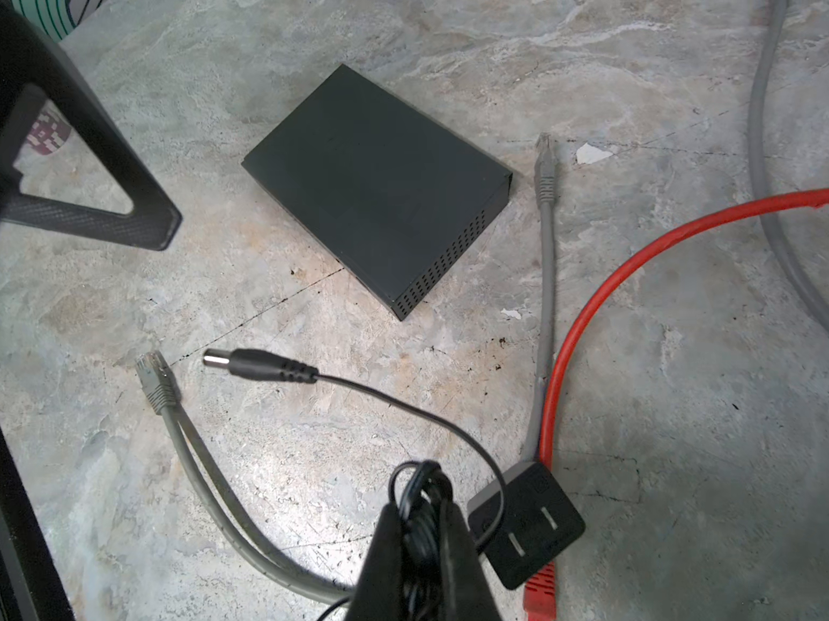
[request] If the wrist rolled 180 degrees so the camera is upside down, would the black adapter show up to the left or right of the switch?
[reply] left
[request] Is it true or false that the switch lies on the side of the black adapter opposite the left?
[reply] false
[request] If both were identical tools, which would look larger to this wrist camera, the black adapter or the switch?
[reply] the black adapter
[request] If fog creeps into the image from the top edge, which of the switch or the black adapter is swallowed first?
[reply] the switch
[request] Suppose a laser rangefinder on the camera measures both. Which reflection returns later, the switch or the black adapter?
[reply] the switch
